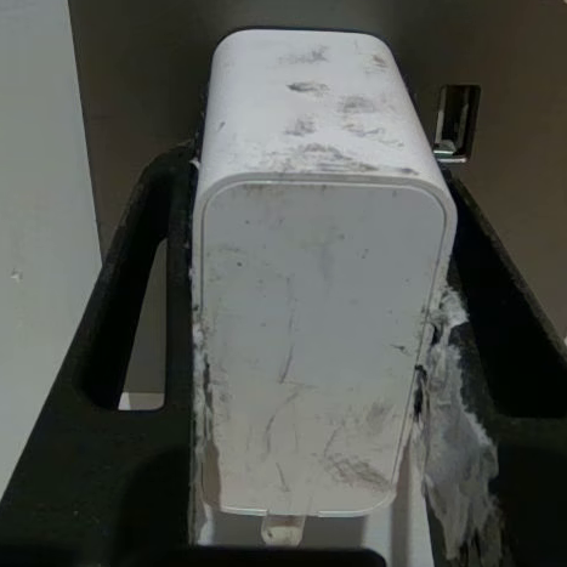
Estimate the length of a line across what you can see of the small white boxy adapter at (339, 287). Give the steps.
Actual size ≈ 3.0 cm
Edge pixels: (191, 285), (443, 289)
Size in pixels = √((443 - 191)² + (289 - 285)²) = 252 px
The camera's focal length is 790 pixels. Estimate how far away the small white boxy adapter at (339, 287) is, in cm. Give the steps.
Distance from the camera = focal length · actual size / size in pixels = 790 · 3.0 / 252 = 9.4 cm
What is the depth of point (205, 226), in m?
0.091
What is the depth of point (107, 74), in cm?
12.0
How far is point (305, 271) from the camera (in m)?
0.094
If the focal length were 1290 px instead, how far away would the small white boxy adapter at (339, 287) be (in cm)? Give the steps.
Distance from the camera = focal length · actual size / size in pixels = 1290 · 3.0 / 252 = 15.4 cm
